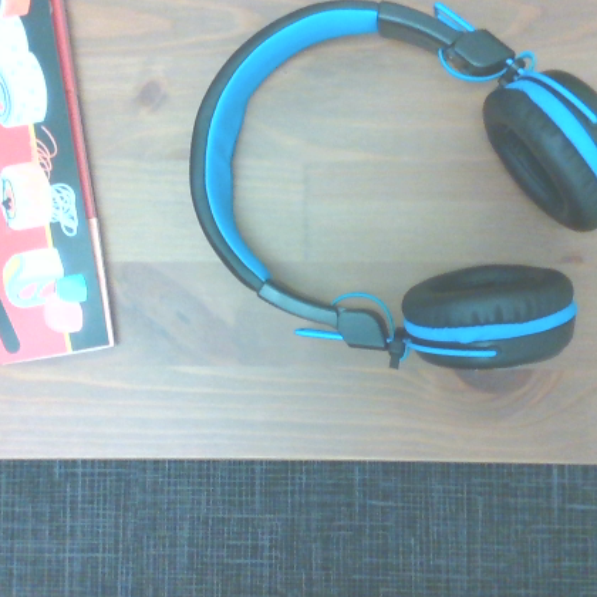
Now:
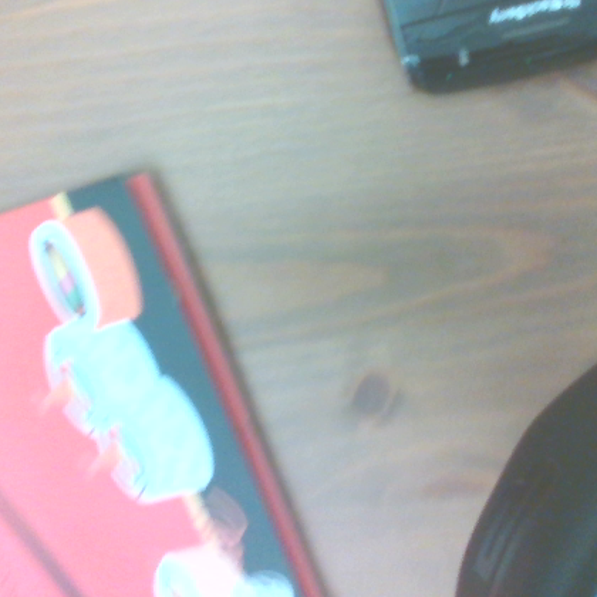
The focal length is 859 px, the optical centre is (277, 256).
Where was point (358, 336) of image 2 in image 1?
[149, 58]
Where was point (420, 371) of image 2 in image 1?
[179, 84]
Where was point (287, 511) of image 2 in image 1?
[89, 151]
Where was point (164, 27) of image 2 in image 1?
out of view
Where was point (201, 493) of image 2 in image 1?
[37, 125]
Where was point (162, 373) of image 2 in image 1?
[31, 49]
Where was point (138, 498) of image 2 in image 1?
[2, 124]
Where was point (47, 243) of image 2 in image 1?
out of view
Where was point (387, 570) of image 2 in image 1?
[141, 203]
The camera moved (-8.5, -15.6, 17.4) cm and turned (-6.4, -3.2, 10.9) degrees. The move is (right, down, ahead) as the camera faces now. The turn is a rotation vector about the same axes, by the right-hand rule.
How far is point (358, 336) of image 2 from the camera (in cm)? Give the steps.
In image 1: (149, 58)
Lens distortion: small
Without the rotation = (149, 58) rotated by (6.4, 3.2, -10.9) degrees = (149, -19)
Shift in y = -19 - 336 = -355 px
Pixels from centre = -19 - 256 = -275 px
Depth = (focal length * move down - pixels from centre * move ahead) / shift = (859 * (-15.6) - (-275) * 17.4) / (-355) = (-13400.4 - (-4785)) / (-355) = -8615.4 / (-355) = 24.3 cm
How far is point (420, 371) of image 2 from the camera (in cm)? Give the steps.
In image 1: (179, 84)
Lens distortion: small
Without the rotation = (179, 84) rotated by (6.4, 3.2, -10.9) degrees = (184, 1)
Shift in y = 1 - 371 = -370 px
Pixels from centre = 1 - 256 = -255 px
Depth = (focal length * move down - pixels from centre * move ahead) / shift = (859 * (-15.6) - (-255) * 17.4) / (-370) = (-13400.4 - (-4437)) / (-370) = -8963.4 / (-370) = 24.2 cm
